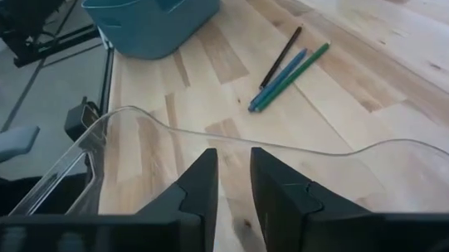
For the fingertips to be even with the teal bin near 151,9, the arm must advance 37.8 centimetres.
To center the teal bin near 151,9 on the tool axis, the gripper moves 10.6 centimetres to the left and 5.7 centimetres up.
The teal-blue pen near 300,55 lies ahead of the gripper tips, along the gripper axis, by 30.5 centimetres.
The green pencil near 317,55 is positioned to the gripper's right.
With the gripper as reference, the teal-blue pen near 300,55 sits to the right.
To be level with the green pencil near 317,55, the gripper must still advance 29.5 centimetres.
